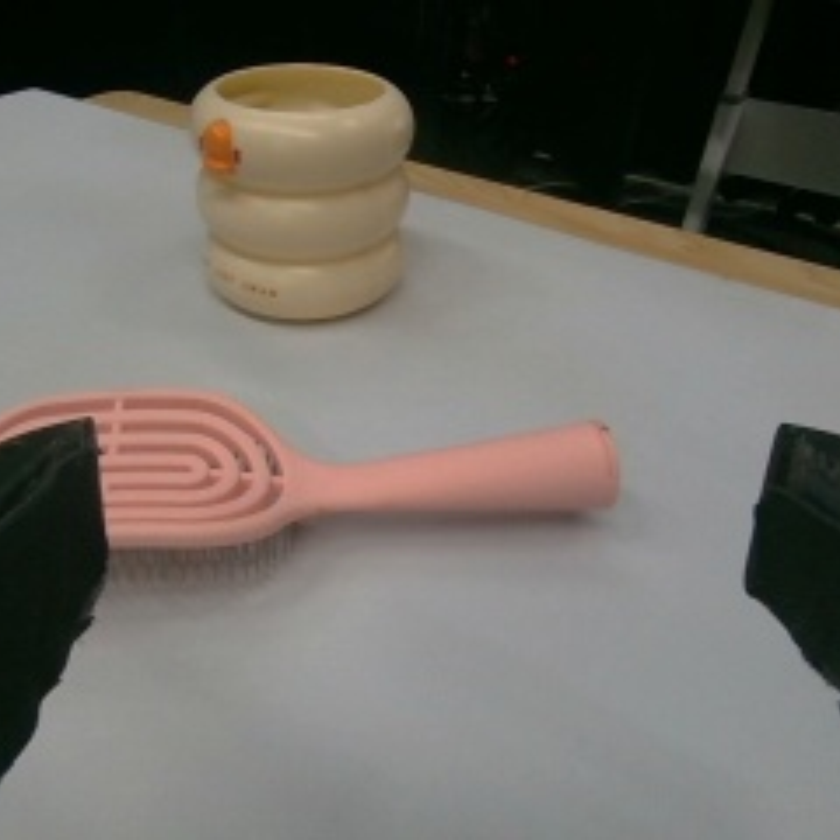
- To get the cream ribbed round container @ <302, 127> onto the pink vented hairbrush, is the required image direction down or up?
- down
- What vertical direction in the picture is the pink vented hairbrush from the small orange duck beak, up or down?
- down
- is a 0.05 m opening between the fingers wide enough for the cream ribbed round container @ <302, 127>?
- nope
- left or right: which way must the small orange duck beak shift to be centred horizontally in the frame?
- right
